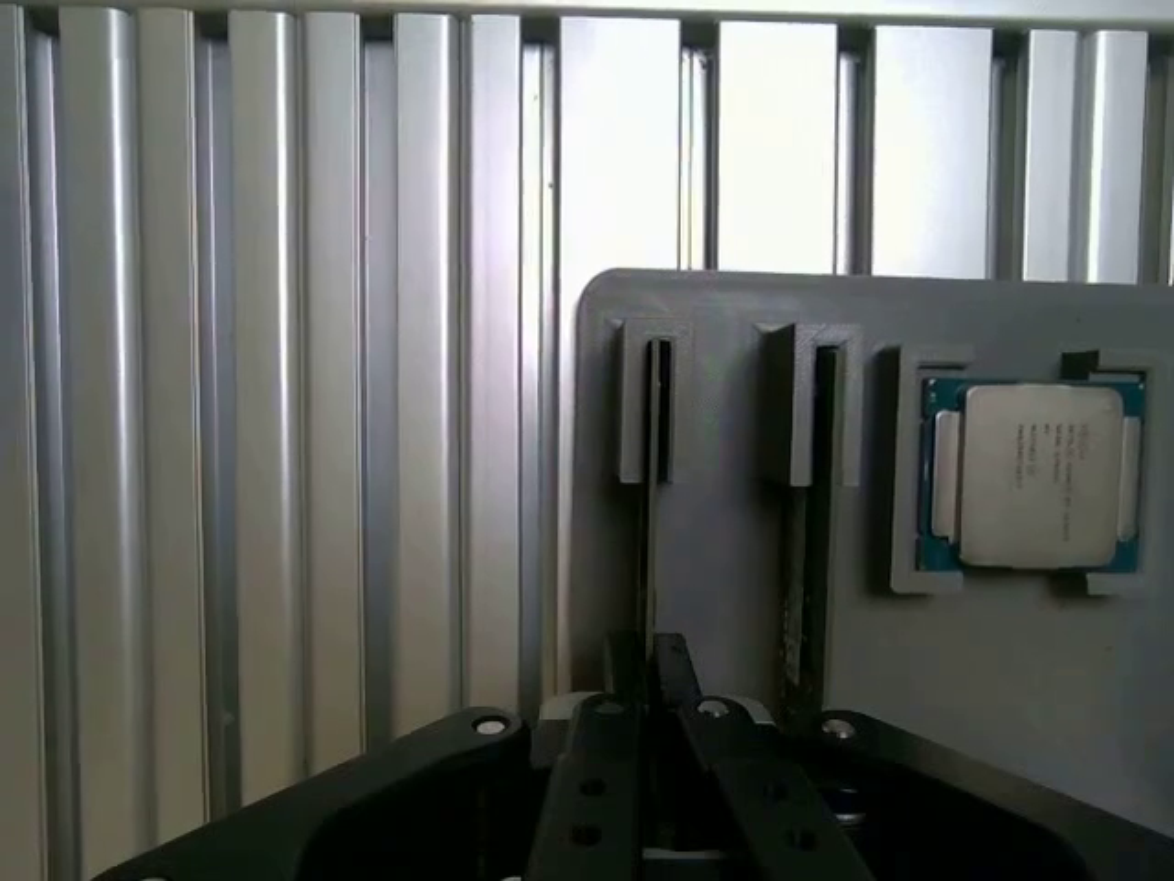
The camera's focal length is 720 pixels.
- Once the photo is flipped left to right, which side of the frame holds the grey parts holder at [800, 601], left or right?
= left
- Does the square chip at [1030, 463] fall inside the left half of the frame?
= no
